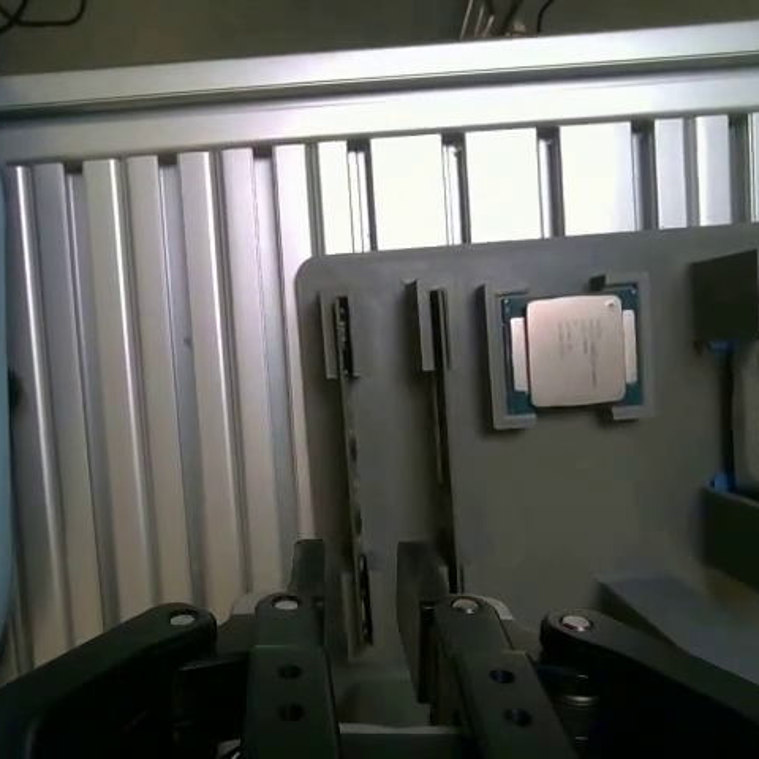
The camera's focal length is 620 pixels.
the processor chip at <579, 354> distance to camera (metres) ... 0.241
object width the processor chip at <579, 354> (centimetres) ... 4.0
